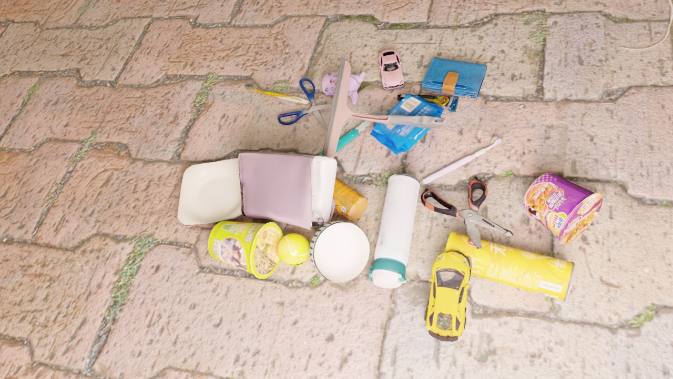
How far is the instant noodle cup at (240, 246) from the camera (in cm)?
96.9
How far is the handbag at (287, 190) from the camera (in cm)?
98.4
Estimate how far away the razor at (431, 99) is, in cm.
112.1
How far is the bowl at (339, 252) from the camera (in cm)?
92.9
